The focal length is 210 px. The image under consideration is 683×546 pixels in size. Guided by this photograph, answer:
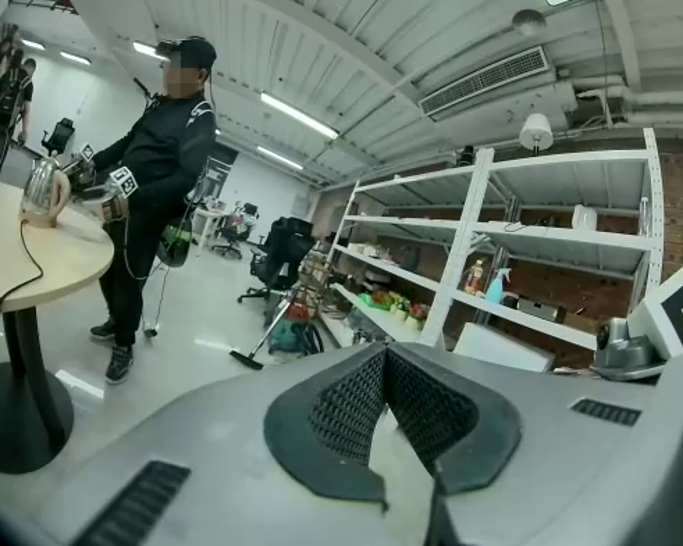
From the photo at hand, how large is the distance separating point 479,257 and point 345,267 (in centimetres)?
253.3

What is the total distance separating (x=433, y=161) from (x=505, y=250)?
1.693 meters

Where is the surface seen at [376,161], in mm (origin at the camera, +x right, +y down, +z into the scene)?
(636, -2191, 3735)

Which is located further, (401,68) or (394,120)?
(394,120)

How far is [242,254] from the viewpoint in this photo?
4710 mm

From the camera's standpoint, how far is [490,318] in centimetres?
137.9

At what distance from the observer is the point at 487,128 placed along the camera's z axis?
1352 mm

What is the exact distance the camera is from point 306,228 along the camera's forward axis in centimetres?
235.8

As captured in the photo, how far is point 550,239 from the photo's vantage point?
0.668 meters

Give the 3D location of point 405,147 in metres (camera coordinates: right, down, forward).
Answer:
(0.984, -2.014, 2.895)

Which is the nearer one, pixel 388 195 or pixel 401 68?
pixel 401 68

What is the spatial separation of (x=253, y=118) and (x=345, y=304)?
13.889 feet

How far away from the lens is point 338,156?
14.012ft

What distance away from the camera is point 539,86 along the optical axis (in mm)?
699

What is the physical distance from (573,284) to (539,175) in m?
0.771

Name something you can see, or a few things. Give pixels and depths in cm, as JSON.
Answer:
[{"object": "vacuum cleaner", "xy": [298, 335], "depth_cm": 178.5}]

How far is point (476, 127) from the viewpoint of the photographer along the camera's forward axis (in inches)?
55.72

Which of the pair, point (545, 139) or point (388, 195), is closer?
point (545, 139)
